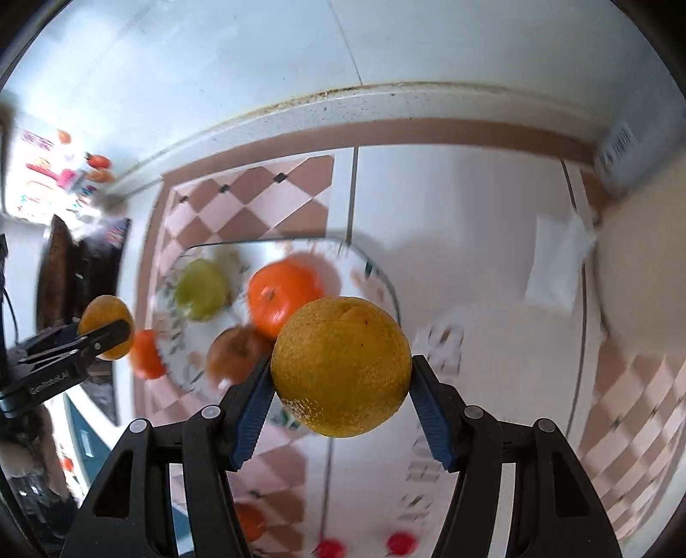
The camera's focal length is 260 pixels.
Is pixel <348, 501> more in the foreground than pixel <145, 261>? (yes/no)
Yes.
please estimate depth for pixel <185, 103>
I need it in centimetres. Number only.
20.6
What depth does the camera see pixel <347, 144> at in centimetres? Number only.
24.6
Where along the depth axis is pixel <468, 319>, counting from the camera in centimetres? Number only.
19.4
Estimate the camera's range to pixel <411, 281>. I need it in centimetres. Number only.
21.2
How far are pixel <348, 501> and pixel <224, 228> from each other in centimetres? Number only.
32.1
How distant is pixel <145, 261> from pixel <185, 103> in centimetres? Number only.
24.1
